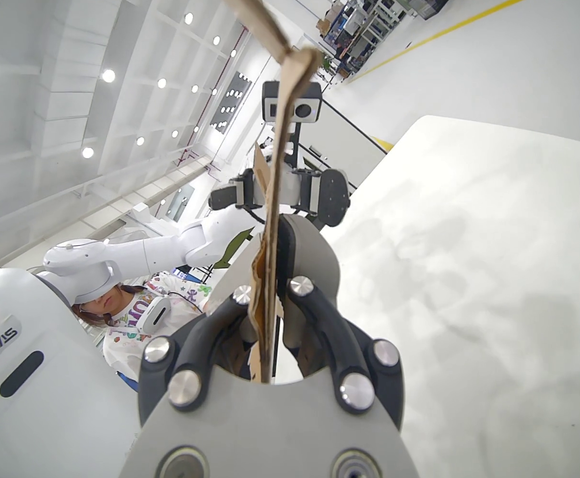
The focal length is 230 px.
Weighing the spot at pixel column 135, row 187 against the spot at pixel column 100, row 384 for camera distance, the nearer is the spot at pixel column 100, row 384.
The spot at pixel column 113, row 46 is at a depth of 331 centimeters.
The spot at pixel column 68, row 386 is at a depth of 32 centimeters.
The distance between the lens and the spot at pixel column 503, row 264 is 23 centimeters.
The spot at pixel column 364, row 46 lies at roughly 374 centimeters from the camera.
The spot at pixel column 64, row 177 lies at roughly 399 centimeters from the camera.
